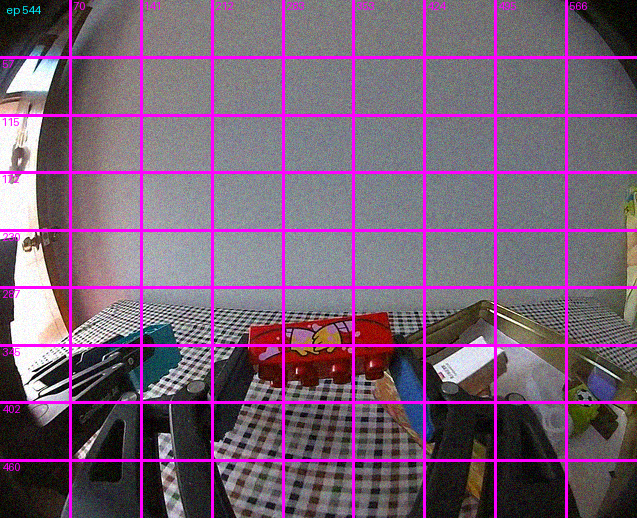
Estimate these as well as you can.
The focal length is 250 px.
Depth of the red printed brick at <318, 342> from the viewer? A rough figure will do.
about 101 millimetres

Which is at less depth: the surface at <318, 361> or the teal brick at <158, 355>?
the surface at <318, 361>

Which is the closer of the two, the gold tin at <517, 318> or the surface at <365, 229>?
the gold tin at <517, 318>

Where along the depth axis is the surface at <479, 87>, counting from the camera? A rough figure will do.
about 264 millimetres

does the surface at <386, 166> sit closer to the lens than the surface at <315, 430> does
no

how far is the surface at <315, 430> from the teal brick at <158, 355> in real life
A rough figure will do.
about 165 millimetres

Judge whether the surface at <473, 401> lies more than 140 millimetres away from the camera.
no

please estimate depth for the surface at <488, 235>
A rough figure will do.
about 342 millimetres

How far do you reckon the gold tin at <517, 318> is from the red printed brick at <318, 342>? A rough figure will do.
about 285 millimetres

